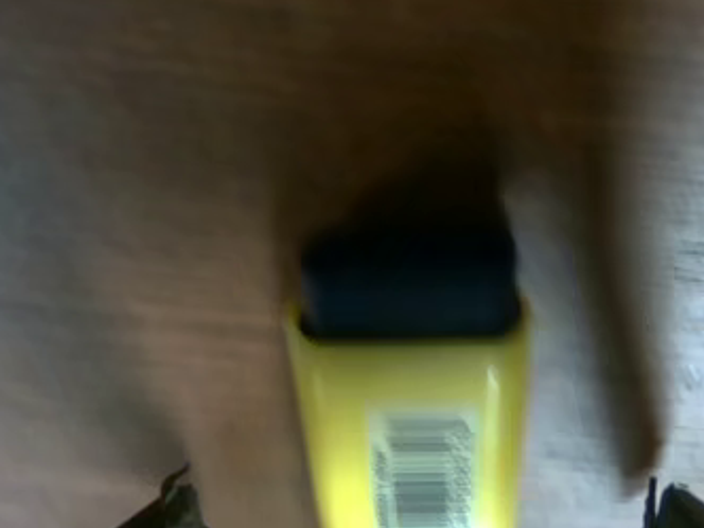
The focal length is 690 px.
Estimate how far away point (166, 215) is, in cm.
7.7
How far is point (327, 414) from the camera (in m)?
0.075
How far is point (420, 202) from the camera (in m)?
0.076
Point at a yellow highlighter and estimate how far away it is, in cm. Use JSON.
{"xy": [406, 323], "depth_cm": 7.1}
